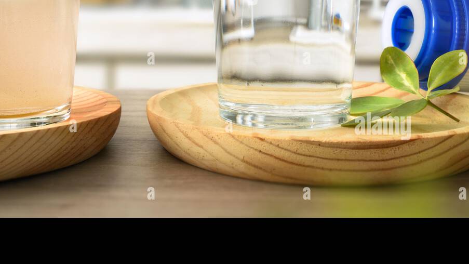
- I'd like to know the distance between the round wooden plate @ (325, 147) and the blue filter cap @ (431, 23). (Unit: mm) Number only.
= 152
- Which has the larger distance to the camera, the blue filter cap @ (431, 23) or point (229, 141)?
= blue filter cap @ (431, 23)
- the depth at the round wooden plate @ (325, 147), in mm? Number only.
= 395
